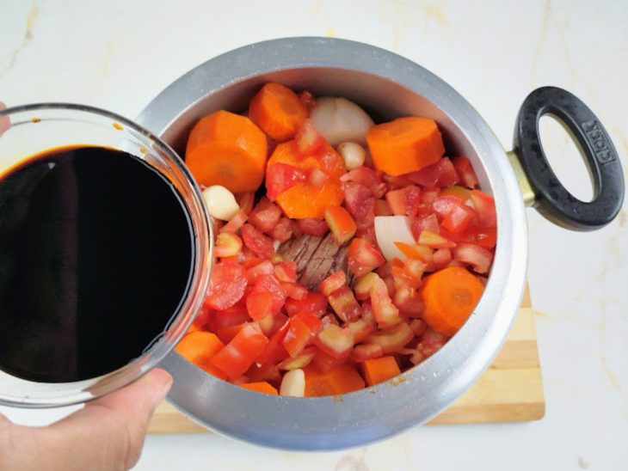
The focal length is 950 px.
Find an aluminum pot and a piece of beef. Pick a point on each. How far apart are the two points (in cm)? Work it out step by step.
Aluminum pot: pixel (461, 137), depth ≈ 58.5 cm
Piece of beef: pixel (316, 258), depth ≈ 60.3 cm
Gap in the image plane ≈ 11.7 cm
Depth gap = 60.3 - 58.5 = 1.8 cm
Distance = √(gap in the image plane² + depth gap²) = √(11.7² + 1.8²) = 11.8 cm
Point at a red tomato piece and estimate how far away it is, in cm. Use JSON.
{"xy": [240, 351], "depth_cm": 54.7}
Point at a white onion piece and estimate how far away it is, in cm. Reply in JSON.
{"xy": [340, 120], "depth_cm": 60.8}
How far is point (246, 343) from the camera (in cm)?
54.8
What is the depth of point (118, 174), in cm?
51.5
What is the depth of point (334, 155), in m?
0.602
